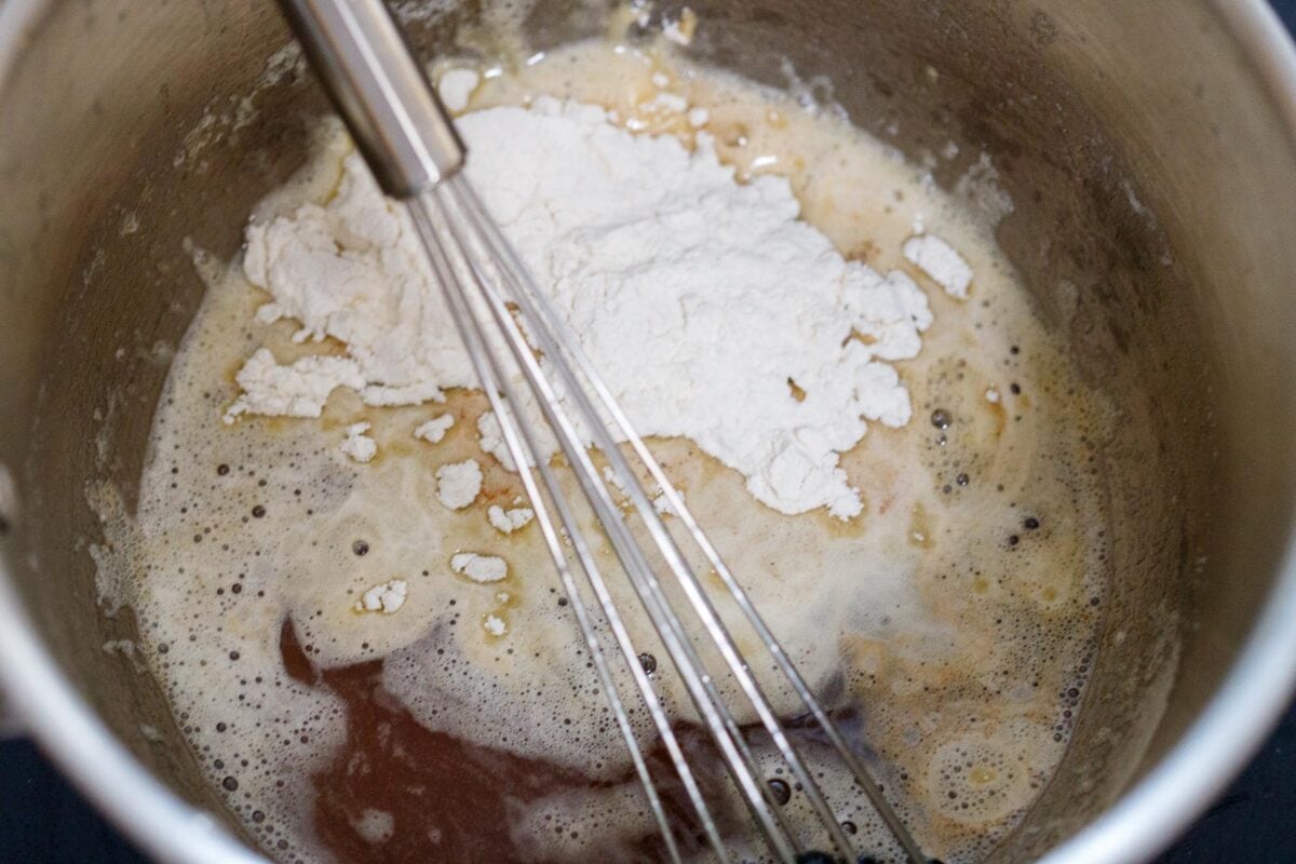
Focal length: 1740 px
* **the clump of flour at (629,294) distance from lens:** 10.9 in.
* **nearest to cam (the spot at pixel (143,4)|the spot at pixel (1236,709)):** The spot at pixel (1236,709).
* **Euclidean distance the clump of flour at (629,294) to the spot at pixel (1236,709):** 4.5 in.
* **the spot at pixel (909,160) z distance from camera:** 11.8 in.
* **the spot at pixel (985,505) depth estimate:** 10.9 in.
